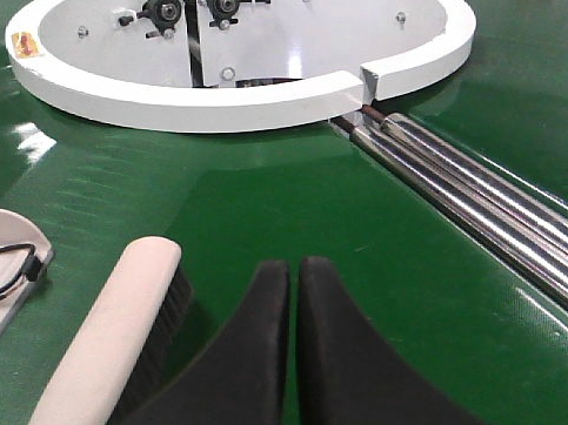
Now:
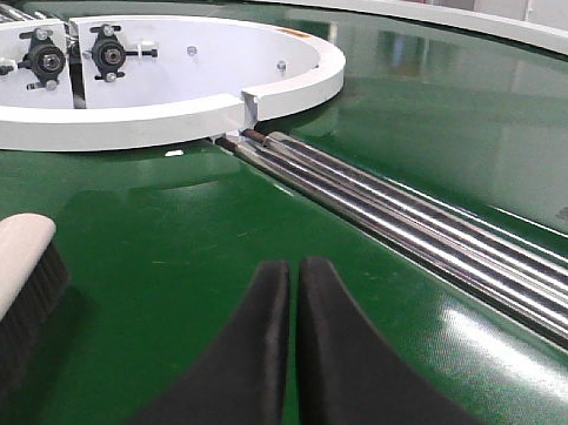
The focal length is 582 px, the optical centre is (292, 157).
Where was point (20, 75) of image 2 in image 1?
[140, 24]
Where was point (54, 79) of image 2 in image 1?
[171, 27]
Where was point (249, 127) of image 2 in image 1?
[367, 103]
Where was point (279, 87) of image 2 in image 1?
[401, 62]
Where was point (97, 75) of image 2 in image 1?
[211, 22]
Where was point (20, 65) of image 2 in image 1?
[140, 14]
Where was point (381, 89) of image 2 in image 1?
[513, 55]
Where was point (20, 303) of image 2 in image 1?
[150, 337]
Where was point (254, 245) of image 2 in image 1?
[372, 264]
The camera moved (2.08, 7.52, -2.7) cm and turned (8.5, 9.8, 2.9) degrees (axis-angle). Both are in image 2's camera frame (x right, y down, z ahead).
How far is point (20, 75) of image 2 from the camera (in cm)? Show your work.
Match in image 1: (140, 24)
Lens distortion: small
Without the rotation = (140, 24) rotated by (-8.5, -9.8, -2.9) degrees = (27, 118)
Shift in y = 118 - 75 = 43 px
Pixels from centre = 118 - 157 = -39 px
Depth = (focal length * move down - pixels from centre * move ahead) / shift = (582 * 7.52 - (-39) * (-2.7)) / 43 = (4376.64 - 105.3) / 43 = 4271.34 / 43 = 99.3 cm
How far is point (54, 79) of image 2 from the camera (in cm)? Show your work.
Match in image 1: (171, 27)
Lens distortion: small
Without the rotation = (171, 27) rotated by (-8.5, -9.8, -2.9) degrees = (61, 120)
Shift in y = 120 - 79 = 41 px
Pixels from centre = 120 - 157 = -37 px
Depth = (focal length * move down - pixels from centre * move ahead) / shift = (582 * 7.52 - (-37) * (-2.7)) / 41 = (4376.64 - 99.9) / 41 = 4276.74 / 41 = 104.3 cm
